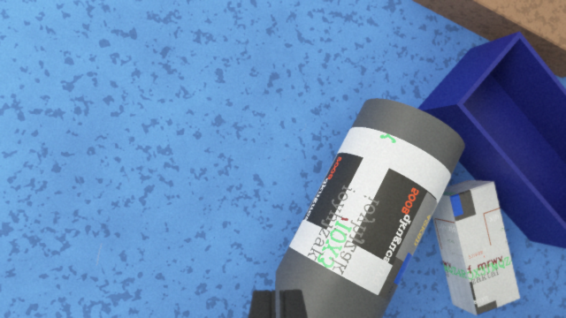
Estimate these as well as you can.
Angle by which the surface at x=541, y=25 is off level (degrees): 0°
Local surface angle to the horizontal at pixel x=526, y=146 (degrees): 0°
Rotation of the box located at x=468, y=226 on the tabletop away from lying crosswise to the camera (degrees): 75°
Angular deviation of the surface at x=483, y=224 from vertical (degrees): 90°
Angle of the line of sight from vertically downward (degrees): 16°
